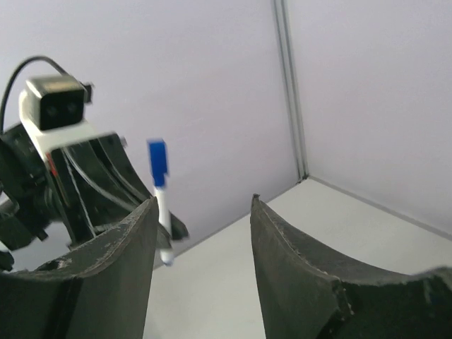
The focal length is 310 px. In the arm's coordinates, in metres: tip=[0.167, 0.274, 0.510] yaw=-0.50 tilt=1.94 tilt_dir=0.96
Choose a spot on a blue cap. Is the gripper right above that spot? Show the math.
Blue cap: at (157, 152)
Spot straight below the gripper: below the image
Error right in the image ≈ -0.032 m
Error up in the image ≈ 0.066 m
Image right, in the arm's axes = (cos(yaw), sin(yaw)) = (cos(-0.50), sin(-0.50)) = (0.878, -0.479)
Image up, in the arm's axes = (-sin(yaw), cos(yaw)) = (0.479, 0.878)
Move = error right * image right + error up * image up = -0.032 * (0.878, -0.479) + 0.066 * (0.479, 0.878) = (0.004, 0.073) m
New position = tip + move = (0.167, 0.274) + (0.004, 0.073) = (0.171, 0.347) m
Distance to move = sqrt(0.004^2 + 0.073^2) = 0.073 m
Lined up (within 0.02 m)? 0.073 >= 0.02, so no
